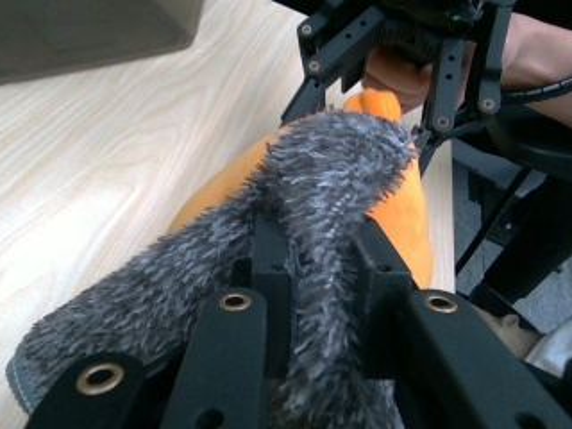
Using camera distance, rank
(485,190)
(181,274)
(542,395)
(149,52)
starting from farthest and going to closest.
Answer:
1. (485,190)
2. (149,52)
3. (181,274)
4. (542,395)

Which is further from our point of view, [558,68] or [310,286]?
[558,68]

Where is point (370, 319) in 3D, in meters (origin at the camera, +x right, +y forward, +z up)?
(0.017, 0.078, -0.021)

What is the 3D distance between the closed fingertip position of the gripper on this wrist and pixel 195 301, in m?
0.037

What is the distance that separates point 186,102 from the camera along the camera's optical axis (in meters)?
0.312

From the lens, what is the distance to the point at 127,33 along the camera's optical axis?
0.989ft

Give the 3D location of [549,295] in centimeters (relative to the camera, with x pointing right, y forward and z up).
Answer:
(81.8, 121.1, -25.3)

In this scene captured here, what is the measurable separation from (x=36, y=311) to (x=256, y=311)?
0.169 metres

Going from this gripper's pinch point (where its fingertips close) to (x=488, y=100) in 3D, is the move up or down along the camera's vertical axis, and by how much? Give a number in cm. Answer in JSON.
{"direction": "up", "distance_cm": 6.0}

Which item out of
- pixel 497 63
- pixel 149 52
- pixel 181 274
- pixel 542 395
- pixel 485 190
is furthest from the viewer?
pixel 485 190

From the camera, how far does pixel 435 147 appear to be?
7.29 inches

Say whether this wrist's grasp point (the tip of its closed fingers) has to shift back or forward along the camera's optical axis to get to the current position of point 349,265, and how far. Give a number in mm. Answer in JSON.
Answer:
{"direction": "back", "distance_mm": 26}

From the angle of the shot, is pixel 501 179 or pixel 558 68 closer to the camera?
pixel 558 68

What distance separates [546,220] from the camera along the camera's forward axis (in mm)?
441

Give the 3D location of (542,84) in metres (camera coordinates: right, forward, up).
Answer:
(0.197, 0.300, 0.100)

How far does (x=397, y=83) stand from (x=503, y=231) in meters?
1.292

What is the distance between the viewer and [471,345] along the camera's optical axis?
0.199 feet

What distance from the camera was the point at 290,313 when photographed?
0.081m

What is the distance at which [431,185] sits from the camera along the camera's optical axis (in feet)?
1.117

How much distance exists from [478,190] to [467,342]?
159.1 cm

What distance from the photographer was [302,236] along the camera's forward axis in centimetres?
9.0

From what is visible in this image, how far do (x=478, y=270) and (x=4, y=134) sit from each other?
1265 mm

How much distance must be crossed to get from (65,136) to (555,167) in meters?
0.387

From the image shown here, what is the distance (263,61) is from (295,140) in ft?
0.966

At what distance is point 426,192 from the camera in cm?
33.3

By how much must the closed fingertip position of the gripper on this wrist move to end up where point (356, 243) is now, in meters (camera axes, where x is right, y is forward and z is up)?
(0.009, -0.024, 0.001)

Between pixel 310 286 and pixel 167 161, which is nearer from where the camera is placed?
pixel 310 286
